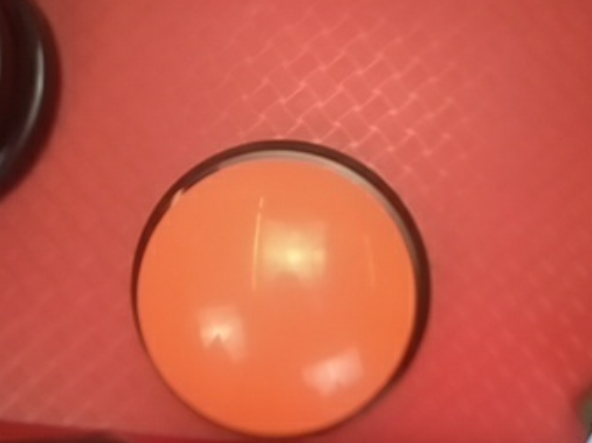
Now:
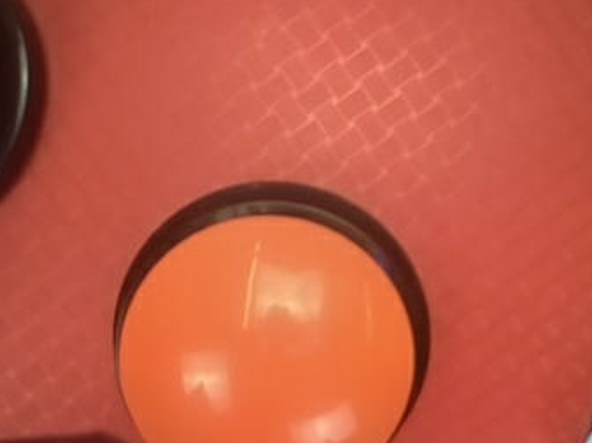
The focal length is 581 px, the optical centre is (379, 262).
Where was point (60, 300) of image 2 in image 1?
[79, 270]
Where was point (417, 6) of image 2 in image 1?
out of view
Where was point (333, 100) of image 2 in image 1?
[321, 67]
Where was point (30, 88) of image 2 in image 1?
[46, 77]
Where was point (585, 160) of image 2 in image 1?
[561, 105]
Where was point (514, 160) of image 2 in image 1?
[494, 110]
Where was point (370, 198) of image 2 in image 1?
[363, 154]
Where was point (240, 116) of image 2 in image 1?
[237, 88]
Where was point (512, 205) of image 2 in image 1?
[496, 152]
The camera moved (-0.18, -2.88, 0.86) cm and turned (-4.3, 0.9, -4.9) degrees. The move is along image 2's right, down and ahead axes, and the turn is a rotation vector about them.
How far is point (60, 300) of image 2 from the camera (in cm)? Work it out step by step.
Match in image 1: (79, 270)
Lens distortion: too large to triangulate
Depth ≈ 16.1 cm
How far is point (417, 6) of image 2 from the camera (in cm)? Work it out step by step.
Match in image 1: out of view, so can't triangulate
Depth ≈ 16.8 cm
